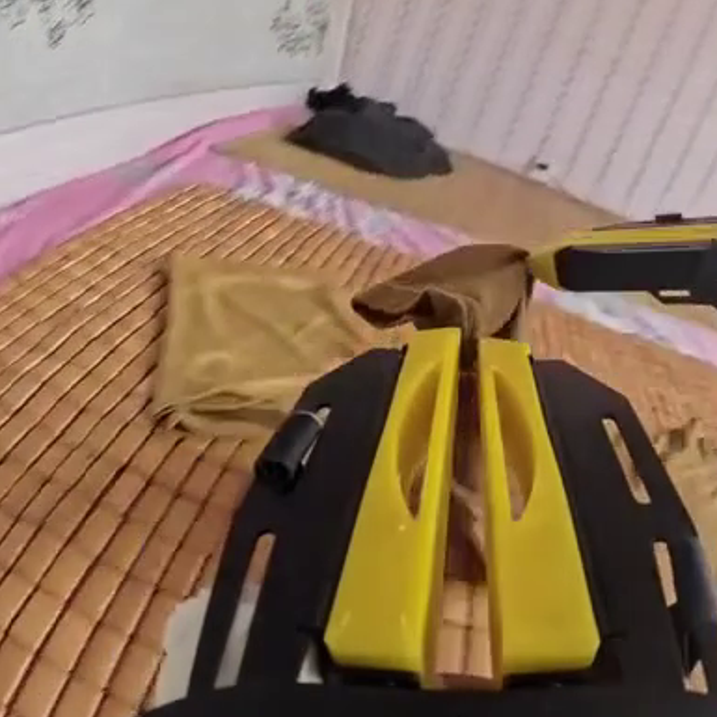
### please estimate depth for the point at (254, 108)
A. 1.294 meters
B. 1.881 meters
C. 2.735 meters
A.

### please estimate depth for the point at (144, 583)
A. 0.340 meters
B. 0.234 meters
A.

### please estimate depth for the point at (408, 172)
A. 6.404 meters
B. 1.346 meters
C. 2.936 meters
B.

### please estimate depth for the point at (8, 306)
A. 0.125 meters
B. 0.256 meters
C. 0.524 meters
C.

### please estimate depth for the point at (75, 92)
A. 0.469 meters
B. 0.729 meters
B.

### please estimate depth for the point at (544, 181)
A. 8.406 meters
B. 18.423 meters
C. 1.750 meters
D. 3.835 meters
C.

